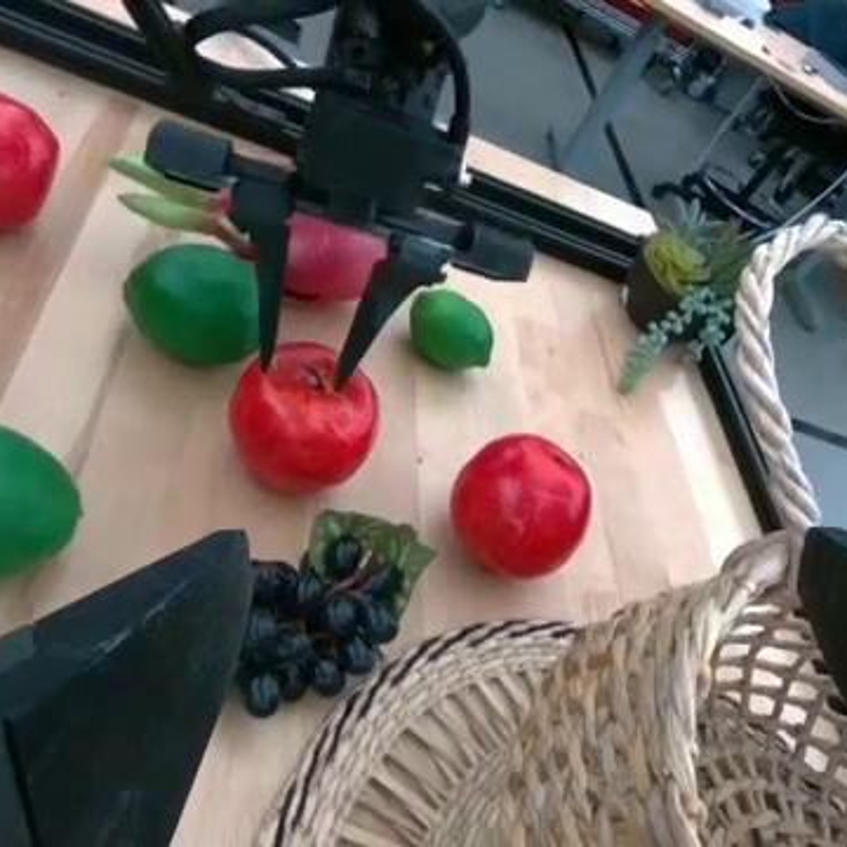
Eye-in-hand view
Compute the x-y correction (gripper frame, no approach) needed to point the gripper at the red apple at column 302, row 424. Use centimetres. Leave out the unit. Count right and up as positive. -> (-8.5, -7.6)
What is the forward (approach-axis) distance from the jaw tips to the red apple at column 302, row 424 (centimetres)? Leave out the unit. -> 25.9
